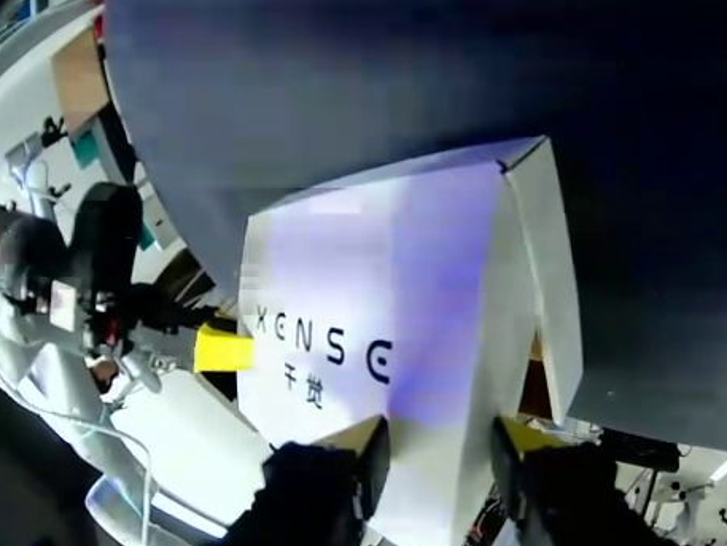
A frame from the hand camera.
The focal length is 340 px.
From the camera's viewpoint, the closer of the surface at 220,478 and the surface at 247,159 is the surface at 247,159.
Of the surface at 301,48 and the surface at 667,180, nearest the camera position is the surface at 667,180.
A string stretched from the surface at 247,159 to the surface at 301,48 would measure 129 millimeters.
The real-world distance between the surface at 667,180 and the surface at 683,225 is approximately 20 millimeters.
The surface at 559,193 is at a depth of 110 millimeters.
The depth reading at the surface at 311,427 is 156 millimeters.
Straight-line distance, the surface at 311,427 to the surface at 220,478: 3764 millimeters.
